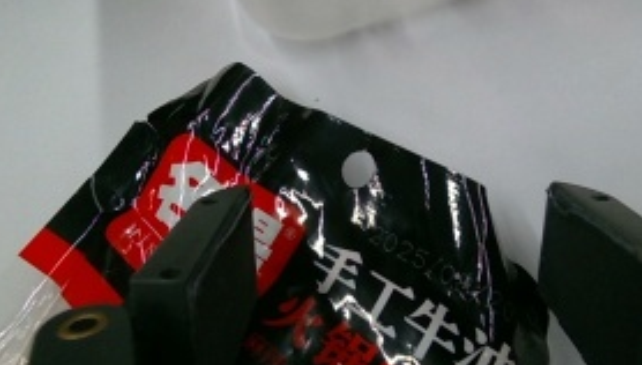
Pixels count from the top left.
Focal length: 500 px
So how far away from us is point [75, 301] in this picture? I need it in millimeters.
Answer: ~111 mm
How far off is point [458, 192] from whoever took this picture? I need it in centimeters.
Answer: ~9.2 cm
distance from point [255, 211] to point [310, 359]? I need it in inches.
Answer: ~1.3 in
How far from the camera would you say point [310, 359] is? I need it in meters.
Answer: ~0.091 m
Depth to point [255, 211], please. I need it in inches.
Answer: ~4.2 in
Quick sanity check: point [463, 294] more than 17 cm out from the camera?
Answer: no
